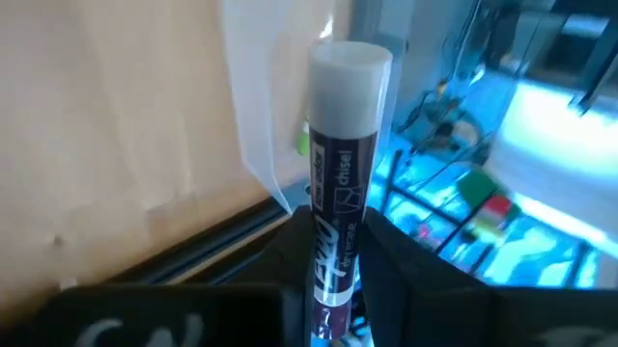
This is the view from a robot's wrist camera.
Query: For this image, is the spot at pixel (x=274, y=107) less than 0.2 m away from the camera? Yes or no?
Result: No.
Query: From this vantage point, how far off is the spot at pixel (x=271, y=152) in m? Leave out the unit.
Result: 0.332
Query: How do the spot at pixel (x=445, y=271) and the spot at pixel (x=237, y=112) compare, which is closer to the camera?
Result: spot at pixel (x=445, y=271)
